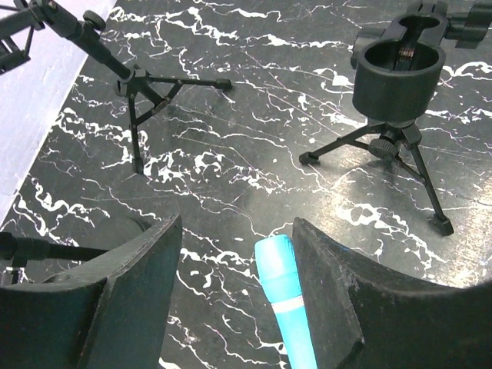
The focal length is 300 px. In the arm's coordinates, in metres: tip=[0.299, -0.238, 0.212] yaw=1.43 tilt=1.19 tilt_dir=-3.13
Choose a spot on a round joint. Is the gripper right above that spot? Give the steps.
Round joint: pixel (93, 19)
Going straight down, the gripper lands at: (302, 253)
Gap right in the picture ≈ -0.171 m
Gap up in the picture ≈ 0.221 m
Picture right, in the arm's axes = (cos(yaw), sin(yaw)) = (cos(1.43), sin(1.43)) = (0.140, 0.990)
Picture up, in the arm's axes = (-sin(yaw), cos(yaw)) = (-0.990, 0.140)
Move = gap right × picture right + gap up × picture up = -0.171 × (0.140, 0.990) + 0.221 × (-0.990, 0.140) = (-0.243, -0.138) m
New position = tip + move = (0.299, -0.238) + (-0.243, -0.138) = (0.056, -0.376) m
Distance to move = √((-0.243)² + (-0.138)²) = 0.279 m
Lined up (within 0.02 m)? 0.279 ≥ 0.02, so no
